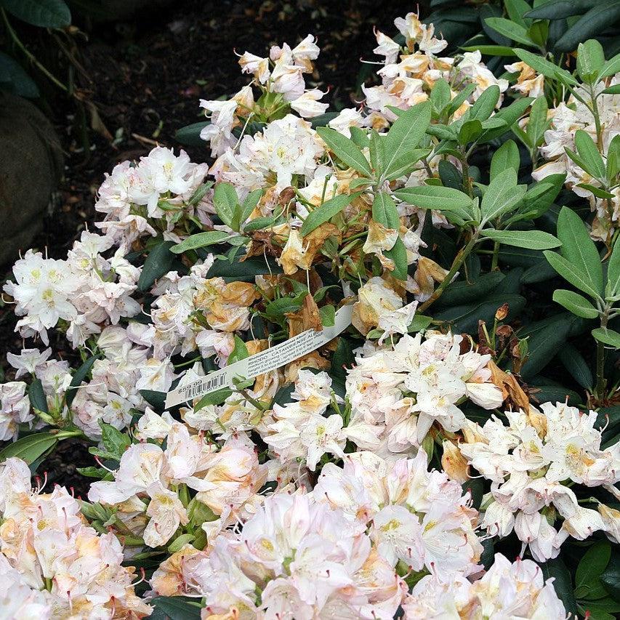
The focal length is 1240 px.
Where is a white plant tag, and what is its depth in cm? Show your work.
Location: (260, 361)
Edges: (166, 403), (350, 320)
Span in pixels = sqrt((350 - 166)^2 + (403 - 320)^2) = 202 px
Actual span: about 19.3 cm
Distance = focal length * actual span / span in pixels = 1240 * 19.3 / 202 = 118.5 cm
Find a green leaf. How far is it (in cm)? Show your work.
Location: (580, 250)
Edges: (562, 207), (599, 294)
Span in pixels = sqrt((599 - 562)^2 + (294 - 207)^2) = 95 px
Actual span: about 8.9 cm
Distance = focal length * actual span / span in pixels = 1240 * 8.9 / 95 = 116.2 cm
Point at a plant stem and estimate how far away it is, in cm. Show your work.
Location: (601, 359)
Edges: (599, 401), (605, 307)
Span in pixels = sqrt((605 - 599)^2 + (401 - 307)^2) = 94 px
Actual span: about 8.8 cm
Distance = focal length * actual span / span in pixels = 1240 * 8.8 / 94 = 116.1 cm
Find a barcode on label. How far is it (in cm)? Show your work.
Location: (202, 387)
Edges: (182, 393), (225, 378)
Span in pixels = sqrt((225 - 182)^2 + (393 - 378)^2) = 46 px
Actual span: about 4.4 cm
Distance = focal length * actual span / span in pixels = 1240 * 4.4 / 46 = 118.6 cm
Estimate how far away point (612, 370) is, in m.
1.256
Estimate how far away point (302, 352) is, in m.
1.187
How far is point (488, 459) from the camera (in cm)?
105.3
